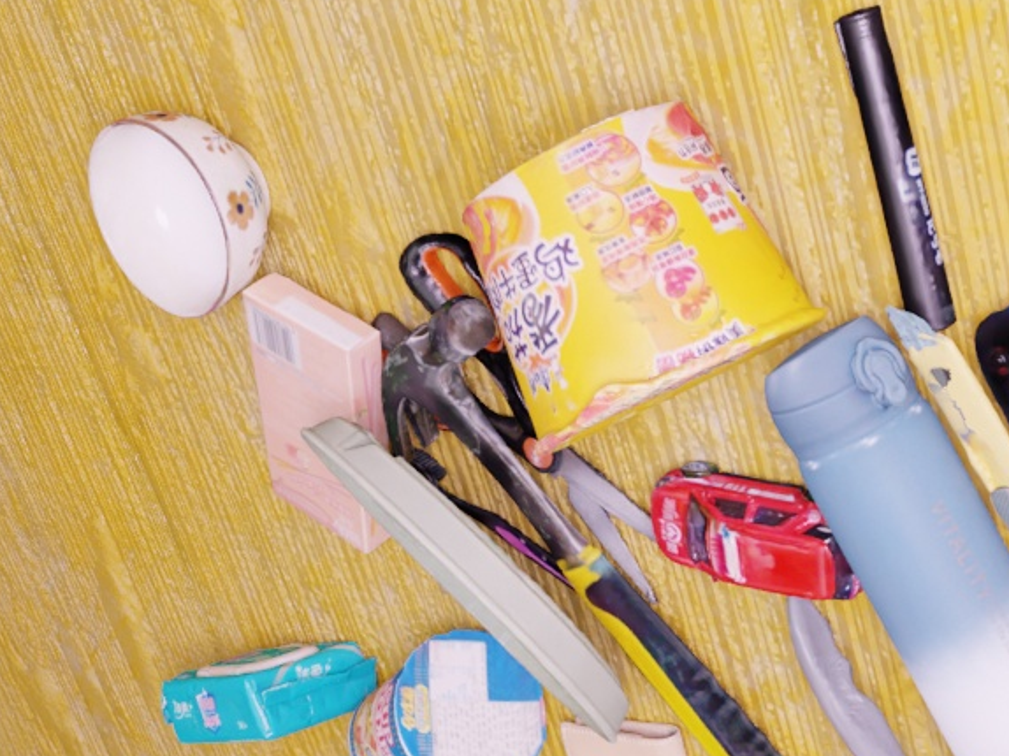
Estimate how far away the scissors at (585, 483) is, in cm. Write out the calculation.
Edges: (420, 236), (657, 602)
Physical size parallel to the image plane ≈ 22.8 cm
Size in pixels = √((657 - 420)² + (602 - 236)²) = 436 px
Focal length ≈ 1610 px
Distance from the camera = focal length × physical size / size in pixels = 1610 × 22.8 / 436 = 84.2 cm
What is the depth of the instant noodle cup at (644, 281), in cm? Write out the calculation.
Edges: (535, 460), (825, 312)
Physical size parallel to the image plane ≈ 13.9 cm
Size in pixels = √((825 - 535)² + (460 - 312)²) = 326 px
Distance from the camera = focal length × physical size / size in pixels = 1610 × 13.9 / 326 = 68.6 cm
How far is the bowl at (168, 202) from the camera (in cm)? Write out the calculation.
Edges: (178, 114), (179, 317)
Physical size parallel to the image plane ≈ 11.3 cm
Size in pixels = √((179 - 178)² + (317 - 114)²) = 203 px
Distance from the camera = focal length × physical size / size in pixels = 1610 × 11.3 / 203 = 89.6 cm
